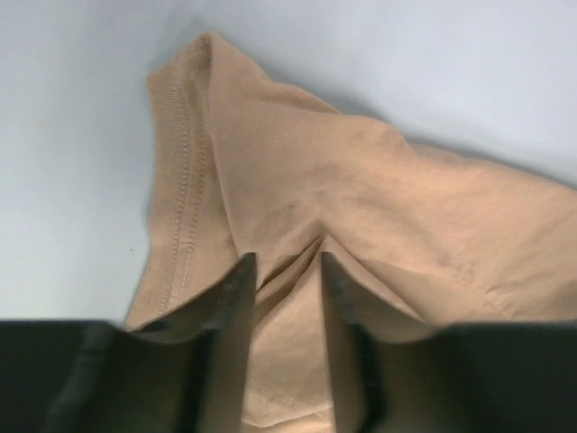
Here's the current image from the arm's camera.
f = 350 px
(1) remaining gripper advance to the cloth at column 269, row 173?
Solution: 3.1 centimeters
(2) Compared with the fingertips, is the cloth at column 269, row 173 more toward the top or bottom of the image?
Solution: top
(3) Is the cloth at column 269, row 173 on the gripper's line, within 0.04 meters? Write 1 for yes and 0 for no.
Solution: 1
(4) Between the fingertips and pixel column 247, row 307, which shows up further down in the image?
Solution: pixel column 247, row 307
